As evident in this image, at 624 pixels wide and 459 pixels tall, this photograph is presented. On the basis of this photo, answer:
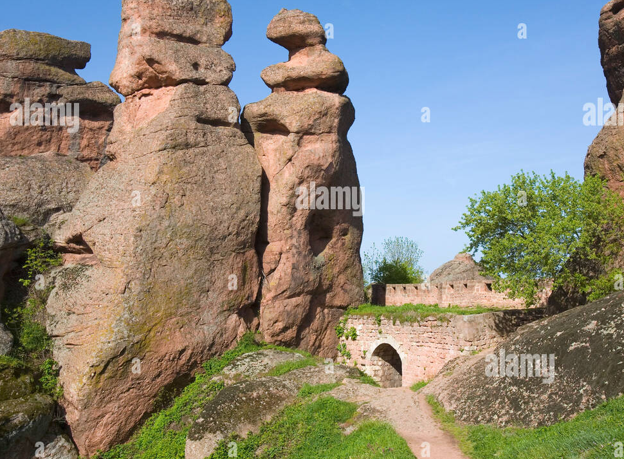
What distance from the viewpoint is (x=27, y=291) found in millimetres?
18267

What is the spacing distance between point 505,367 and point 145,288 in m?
9.63

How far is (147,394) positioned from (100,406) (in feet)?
4.10

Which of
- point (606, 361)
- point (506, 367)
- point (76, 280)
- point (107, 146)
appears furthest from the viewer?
point (107, 146)

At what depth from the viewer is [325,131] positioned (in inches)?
833

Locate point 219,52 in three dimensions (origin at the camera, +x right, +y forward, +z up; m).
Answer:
(-3.12, 21.08, 6.00)

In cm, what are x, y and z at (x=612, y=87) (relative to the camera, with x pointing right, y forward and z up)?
(1238, 2511, 585)

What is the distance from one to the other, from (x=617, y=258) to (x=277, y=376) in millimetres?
12405

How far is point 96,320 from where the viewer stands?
54.9 feet

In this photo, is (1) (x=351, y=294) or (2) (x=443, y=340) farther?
(1) (x=351, y=294)

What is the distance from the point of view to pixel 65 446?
15.6 m

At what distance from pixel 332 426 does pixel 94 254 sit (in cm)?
894

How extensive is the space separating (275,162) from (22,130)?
909cm

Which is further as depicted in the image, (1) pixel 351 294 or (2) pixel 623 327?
(1) pixel 351 294

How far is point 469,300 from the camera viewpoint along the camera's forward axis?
24965mm

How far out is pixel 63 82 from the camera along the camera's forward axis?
2298 centimetres

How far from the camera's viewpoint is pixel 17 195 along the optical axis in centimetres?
2008

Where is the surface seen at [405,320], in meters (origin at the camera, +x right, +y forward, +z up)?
(3.08, 20.26, -3.00)

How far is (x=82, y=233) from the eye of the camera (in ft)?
59.9

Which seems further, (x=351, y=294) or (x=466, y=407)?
(x=351, y=294)

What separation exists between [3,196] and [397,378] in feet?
47.7

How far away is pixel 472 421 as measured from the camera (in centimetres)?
1332

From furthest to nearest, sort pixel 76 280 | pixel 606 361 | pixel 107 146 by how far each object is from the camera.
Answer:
pixel 107 146
pixel 76 280
pixel 606 361
